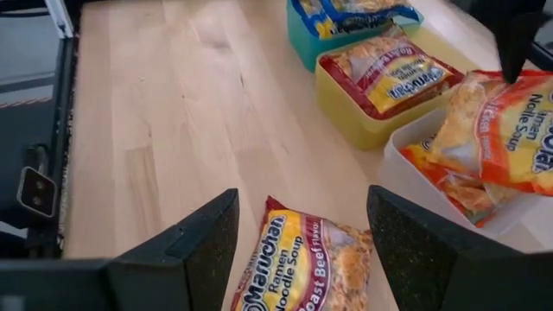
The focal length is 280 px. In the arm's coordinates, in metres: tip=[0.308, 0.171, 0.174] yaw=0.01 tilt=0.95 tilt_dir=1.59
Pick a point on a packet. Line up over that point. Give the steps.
Packet: at (306, 273)
Spot straight below the gripper: (291, 280)
Error right in the picture ~ 0.013 m
Error up in the picture ~ 0.006 m
Picture right, in the arm's axes = (cos(yaw), sin(yaw)) = (cos(0.01), sin(0.01)) = (1.000, 0.010)
Picture up, in the arm's axes = (-sin(yaw), cos(yaw)) = (-0.010, 1.000)
Move = error right * picture right + error up * picture up = 0.013 * (1.000, 0.010) + 0.006 * (-0.010, 1.000) = (0.013, 0.006) m
Goal = tip + move = (0.308, 0.171) + (0.013, 0.006) = (0.321, 0.177) m
Length of the move = sqrt(0.013**2 + 0.006**2) = 0.014 m
Lined up before the move (within 0.02 m)? 0.014 < 0.02, so yes
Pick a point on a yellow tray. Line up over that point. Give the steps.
Yellow tray: at (365, 130)
Spot straight below the gripper: (291, 280)
Error right in the picture ~ 0.089 m
Error up in the picture ~ 0.155 m
Picture right, in the arm's axes = (cos(yaw), sin(yaw)) = (cos(0.01), sin(0.01)) = (1.000, 0.010)
Picture up, in the arm's axes = (-sin(yaw), cos(yaw)) = (-0.010, 1.000)
Move = error right * picture right + error up * picture up = 0.089 * (1.000, 0.010) + 0.155 * (-0.010, 1.000) = (0.087, 0.156) m
Goal = tip + move = (0.308, 0.171) + (0.087, 0.156) = (0.395, 0.327) m
Length of the move = sqrt(0.087**2 + 0.156**2) = 0.179 m
Lined up before the move (within 0.02 m)? 0.179 >= 0.02, so no
